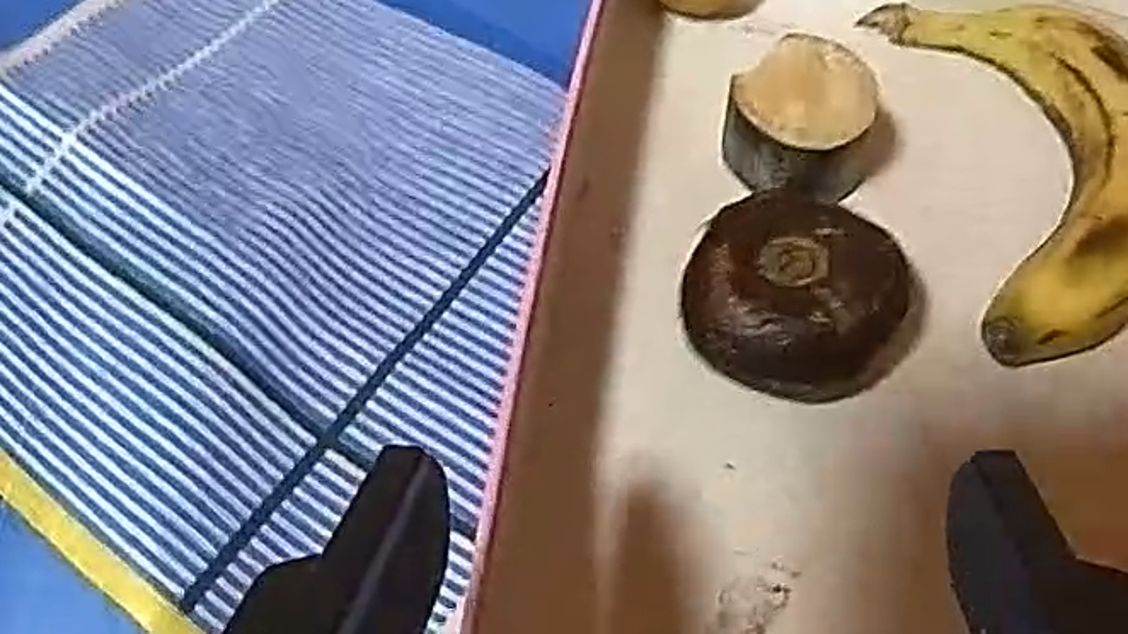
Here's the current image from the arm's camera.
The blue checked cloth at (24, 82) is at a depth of 21.4 cm.
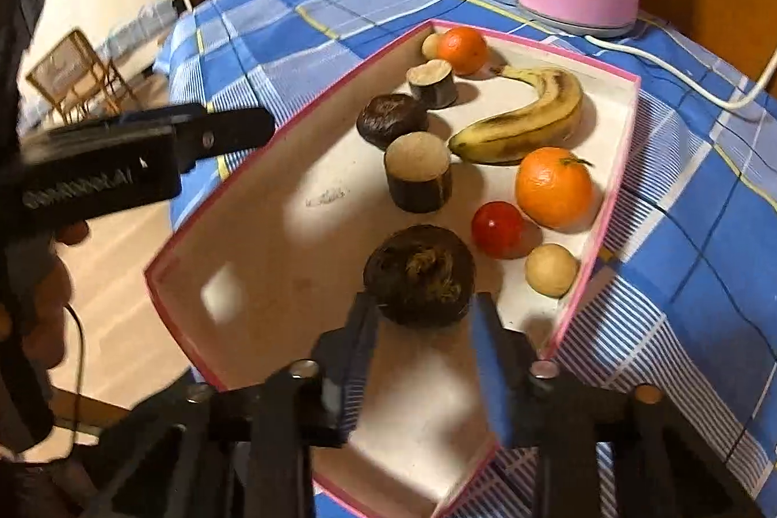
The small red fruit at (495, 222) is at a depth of 15.6 cm.
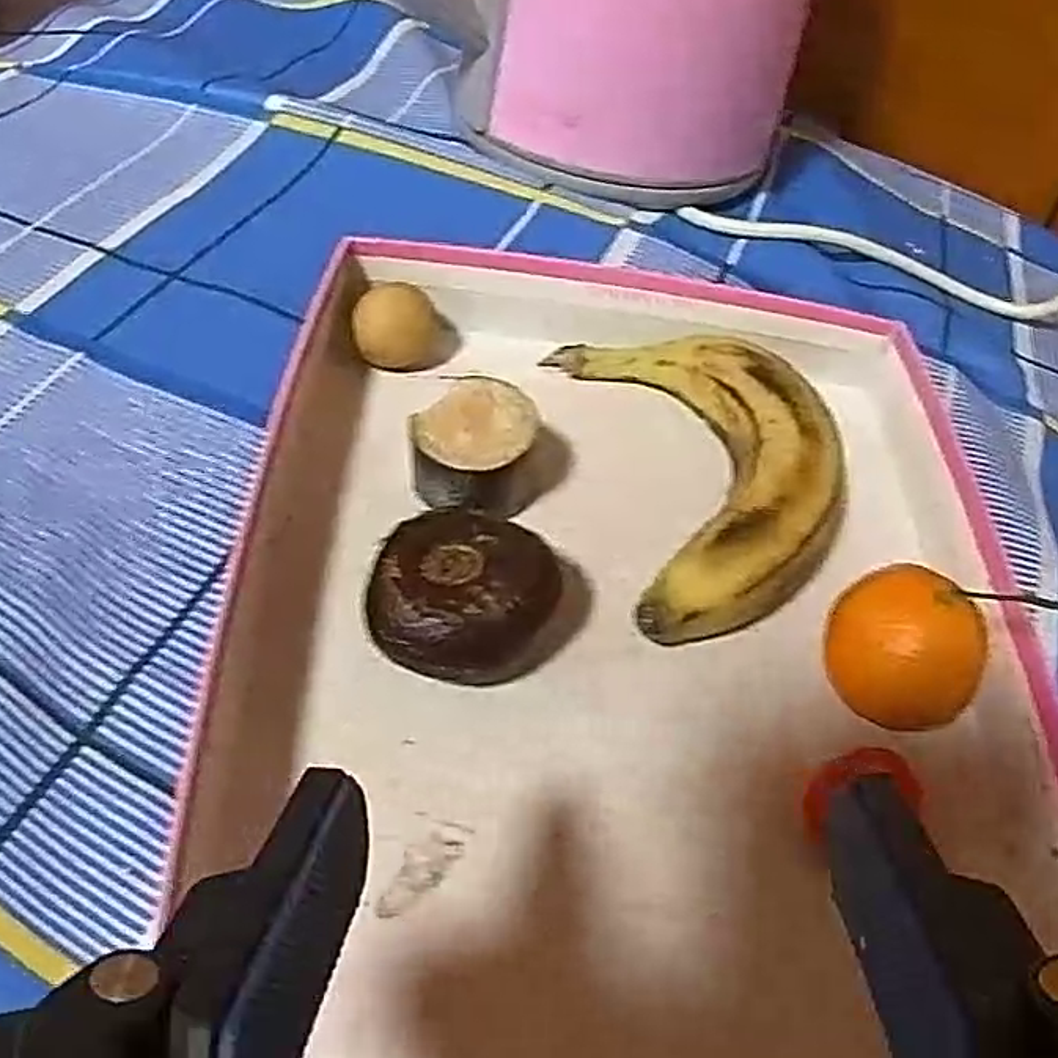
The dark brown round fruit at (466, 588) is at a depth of 20.6 cm.
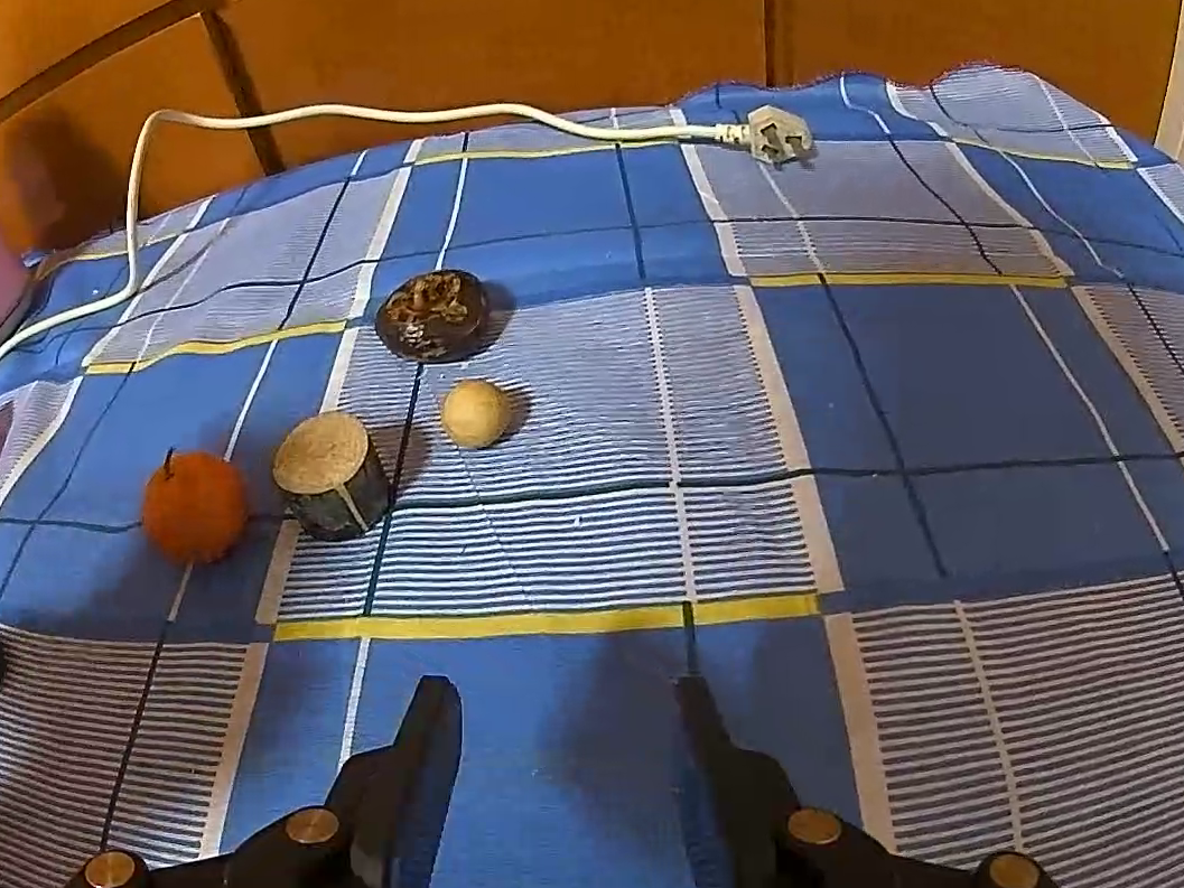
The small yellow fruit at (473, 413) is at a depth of 22.6 cm.
